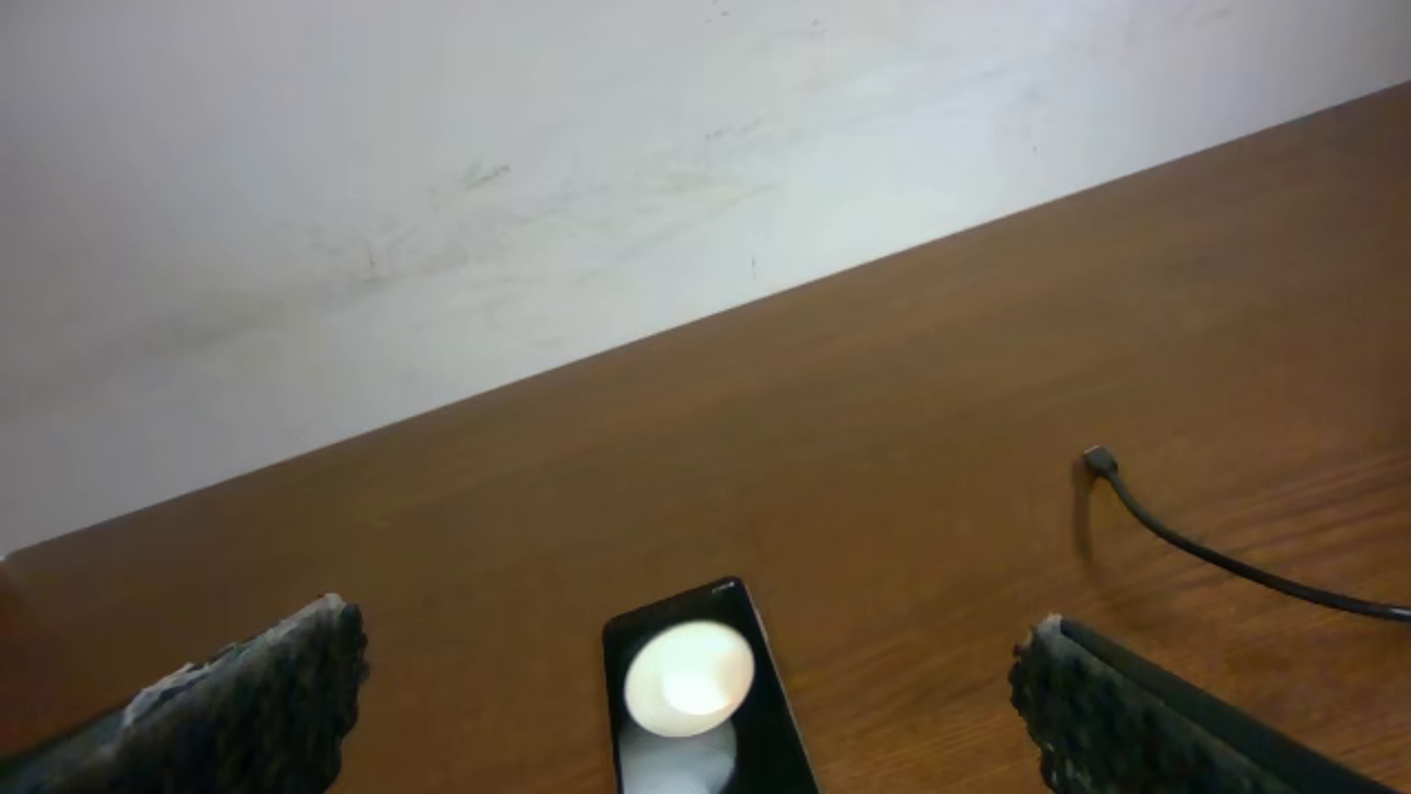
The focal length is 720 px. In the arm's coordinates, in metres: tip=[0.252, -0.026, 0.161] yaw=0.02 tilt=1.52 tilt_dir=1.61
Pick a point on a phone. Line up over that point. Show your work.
Phone: at (746, 757)
Spot straight below the gripper: below the picture
Gap right in the picture ≈ -0.034 m
Gap up in the picture ≈ 0.101 m
Picture right, in the arm's axes = (cos(yaw), sin(yaw)) = (cos(0.02), sin(0.02)) = (1.000, 0.020)
Picture up, in the arm's axes = (-sin(yaw), cos(yaw)) = (-0.020, 1.000)
Move = gap right × picture right + gap up × picture up = -0.034 × (1.000, 0.020) + 0.101 × (-0.020, 1.000) = (-0.036, 0.100) m
Target = tip + move = (0.252, -0.026) + (-0.036, 0.100) = (0.216, 0.074) m
Length of the move = √((-0.036)² + 0.100²) = 0.106 m
Already lined up (within 0.02 m)? 0.106 ≥ 0.02, so no
